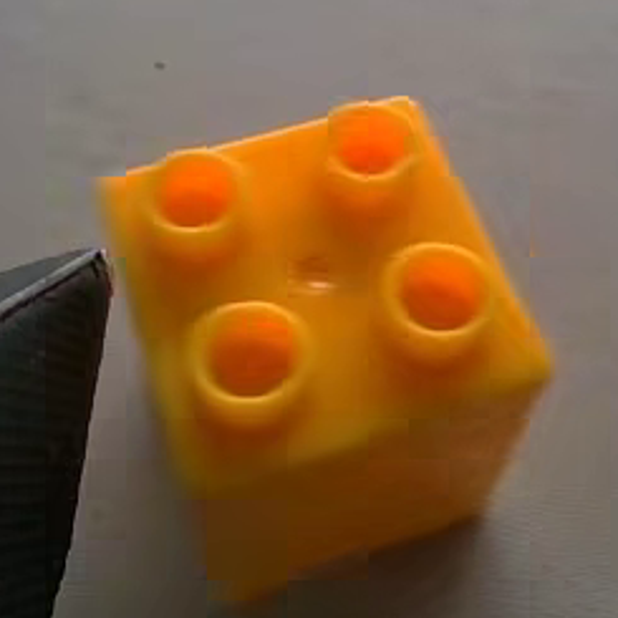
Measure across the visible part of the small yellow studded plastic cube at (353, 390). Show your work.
True size ≈ 4.9 cm
Opposite edges: (263, 133), (407, 540)
Size in the image = √((407 − 263)² + (540 − 133)²) = 432 px
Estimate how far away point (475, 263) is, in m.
0.09
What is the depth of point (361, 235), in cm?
9.9
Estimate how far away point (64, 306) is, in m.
0.09
